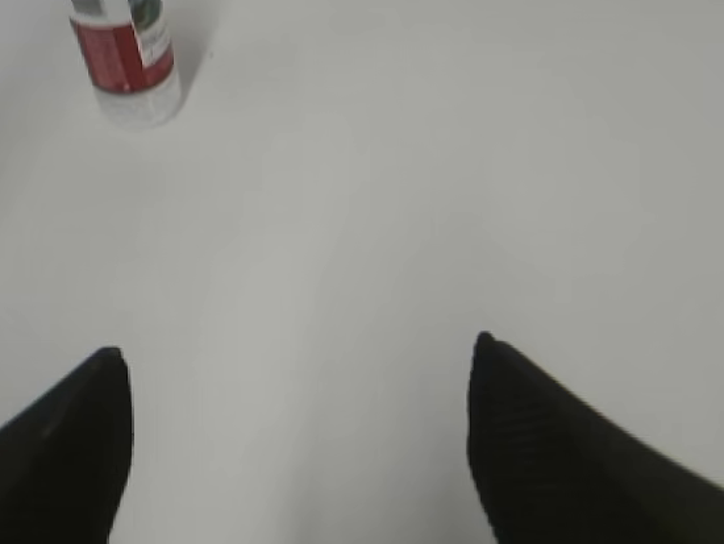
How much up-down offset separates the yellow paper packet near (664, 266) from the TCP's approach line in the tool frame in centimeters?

There isn't a yellow paper packet in this view.

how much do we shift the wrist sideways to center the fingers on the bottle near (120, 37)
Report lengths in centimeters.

left by 10.9 cm

